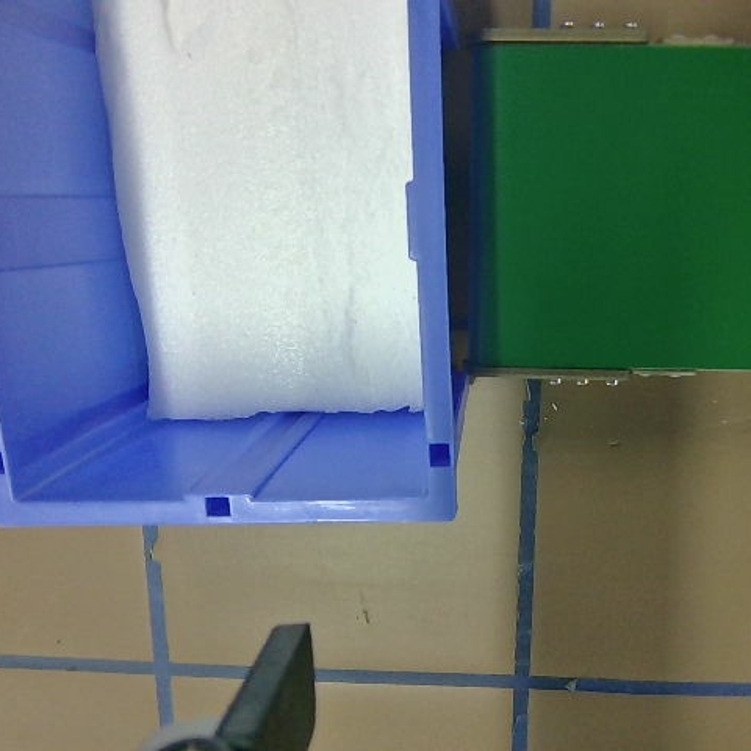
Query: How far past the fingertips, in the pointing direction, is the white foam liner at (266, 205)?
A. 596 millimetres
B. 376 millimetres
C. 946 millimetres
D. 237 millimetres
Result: D
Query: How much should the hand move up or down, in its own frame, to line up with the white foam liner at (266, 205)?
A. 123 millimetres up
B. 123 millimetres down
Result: A
